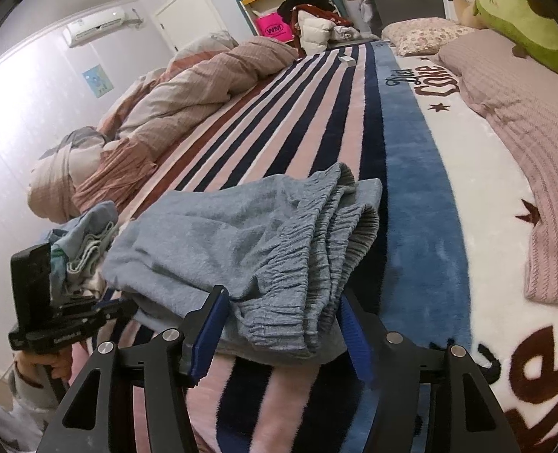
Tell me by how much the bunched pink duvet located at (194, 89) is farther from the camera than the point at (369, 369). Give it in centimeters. around 58.0 centimetres
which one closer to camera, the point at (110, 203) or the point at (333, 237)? the point at (333, 237)
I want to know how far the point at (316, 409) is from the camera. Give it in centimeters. around 10.8 centimetres
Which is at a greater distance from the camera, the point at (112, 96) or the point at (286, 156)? the point at (112, 96)
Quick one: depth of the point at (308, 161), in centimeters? around 29.1 centimetres
